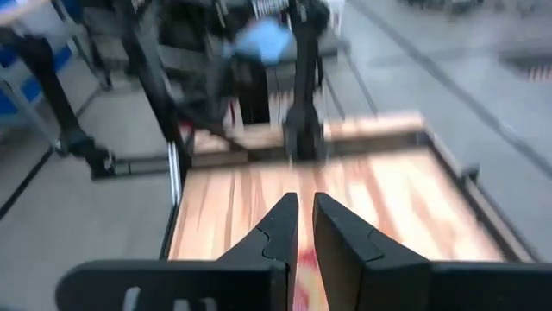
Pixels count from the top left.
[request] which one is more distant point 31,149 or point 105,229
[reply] Point 31,149 is the farther one.
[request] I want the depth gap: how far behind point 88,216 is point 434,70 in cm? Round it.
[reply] Looks like 134 centimetres.
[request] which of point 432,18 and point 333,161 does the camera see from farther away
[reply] That would be point 432,18.
